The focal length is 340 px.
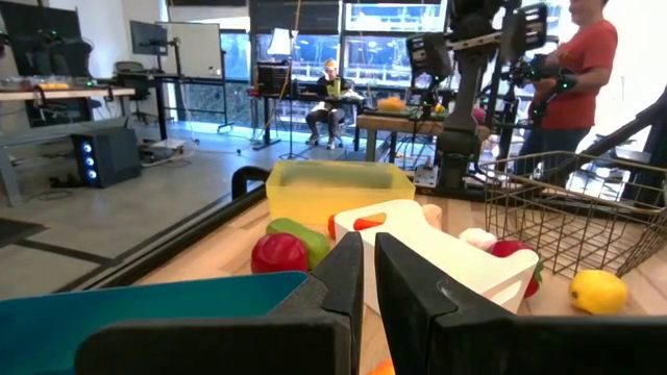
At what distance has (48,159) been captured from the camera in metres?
3.217

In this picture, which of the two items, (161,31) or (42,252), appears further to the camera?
(161,31)

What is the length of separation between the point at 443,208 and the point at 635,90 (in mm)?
2858

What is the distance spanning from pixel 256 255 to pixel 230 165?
3.978m

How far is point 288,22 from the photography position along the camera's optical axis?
406.4cm

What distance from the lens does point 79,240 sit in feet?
7.304

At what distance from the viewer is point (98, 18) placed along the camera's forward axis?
12.928 feet

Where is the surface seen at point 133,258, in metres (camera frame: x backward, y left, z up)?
(-0.422, 0.256, -0.086)

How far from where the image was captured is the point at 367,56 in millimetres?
3901

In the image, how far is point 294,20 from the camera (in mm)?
4045

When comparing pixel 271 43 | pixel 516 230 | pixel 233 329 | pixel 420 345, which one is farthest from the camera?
pixel 271 43

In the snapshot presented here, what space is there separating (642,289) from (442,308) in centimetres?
53.0

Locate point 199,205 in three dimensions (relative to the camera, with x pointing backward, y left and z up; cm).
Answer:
(-290.8, 118.4, -13.0)

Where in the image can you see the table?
(415, 126)

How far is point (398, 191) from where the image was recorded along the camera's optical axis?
58.5 centimetres

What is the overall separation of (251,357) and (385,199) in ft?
1.833

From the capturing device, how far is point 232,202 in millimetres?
613

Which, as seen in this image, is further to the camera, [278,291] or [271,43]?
[271,43]
